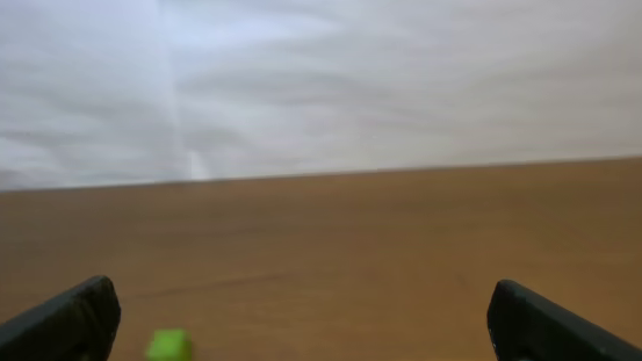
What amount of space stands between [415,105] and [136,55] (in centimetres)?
44.8

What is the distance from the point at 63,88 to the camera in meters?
0.599

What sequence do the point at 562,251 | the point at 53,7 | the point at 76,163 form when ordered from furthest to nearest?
the point at 76,163 > the point at 53,7 > the point at 562,251

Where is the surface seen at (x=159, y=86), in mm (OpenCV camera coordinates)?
(-261, -152, 600)

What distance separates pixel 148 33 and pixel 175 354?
0.473m

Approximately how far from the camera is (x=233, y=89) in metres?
0.605

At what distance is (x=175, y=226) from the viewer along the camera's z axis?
0.543m

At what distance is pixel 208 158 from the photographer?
656mm

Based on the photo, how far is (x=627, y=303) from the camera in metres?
0.372

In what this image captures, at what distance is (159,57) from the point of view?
581 mm

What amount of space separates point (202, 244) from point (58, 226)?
25.4 centimetres

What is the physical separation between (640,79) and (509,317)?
708 mm

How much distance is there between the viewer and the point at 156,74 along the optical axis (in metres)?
0.593

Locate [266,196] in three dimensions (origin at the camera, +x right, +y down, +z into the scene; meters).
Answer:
(-0.090, 0.026, 0.617)

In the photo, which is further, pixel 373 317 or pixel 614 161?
pixel 614 161

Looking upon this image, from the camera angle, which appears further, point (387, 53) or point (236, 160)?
point (236, 160)

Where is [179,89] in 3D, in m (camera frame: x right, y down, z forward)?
(-0.230, -0.147, 0.603)

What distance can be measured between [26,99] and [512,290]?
0.761m

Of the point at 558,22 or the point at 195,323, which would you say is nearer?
the point at 195,323

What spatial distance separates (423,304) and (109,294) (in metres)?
0.341

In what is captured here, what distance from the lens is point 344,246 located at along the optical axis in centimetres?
48.0

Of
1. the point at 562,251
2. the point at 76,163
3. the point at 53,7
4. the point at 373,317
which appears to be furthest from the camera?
the point at 76,163

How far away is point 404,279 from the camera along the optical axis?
1.370 ft
